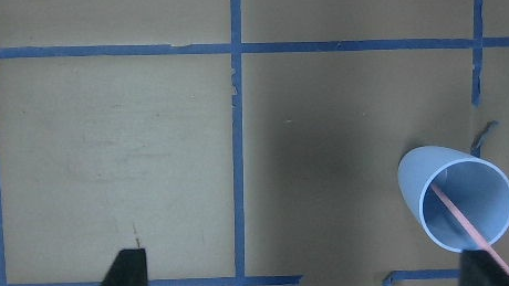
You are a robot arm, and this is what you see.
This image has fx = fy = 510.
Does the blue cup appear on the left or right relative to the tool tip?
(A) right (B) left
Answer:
A
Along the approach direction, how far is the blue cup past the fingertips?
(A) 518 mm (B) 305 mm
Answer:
B
